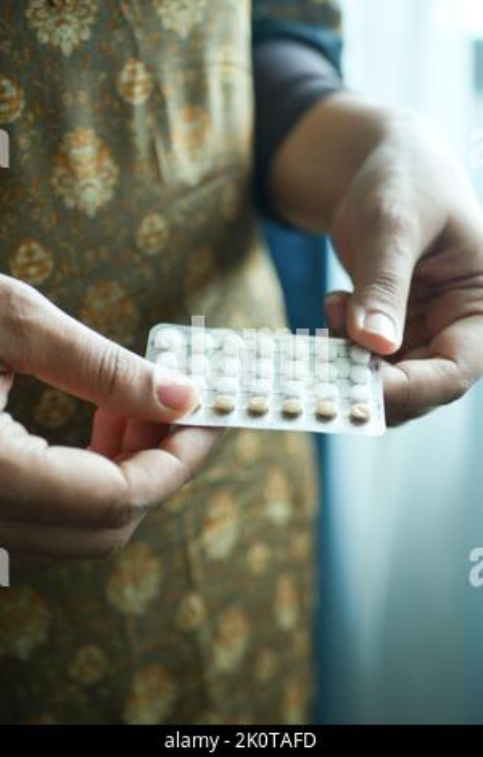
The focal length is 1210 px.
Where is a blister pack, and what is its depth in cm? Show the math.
Position in the image: (274, 379)
Edges: (147, 353), (382, 400)
Span in pixels = √((382 − 147)² + (400 − 353)²) = 240 px
Physical span ≈ 8.8 cm
Depth = focal length × physical span / span in pixels = 1210 × 8.8 / 240 = 44.4 cm
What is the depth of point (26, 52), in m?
0.445
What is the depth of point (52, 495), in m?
0.391
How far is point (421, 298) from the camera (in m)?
0.490
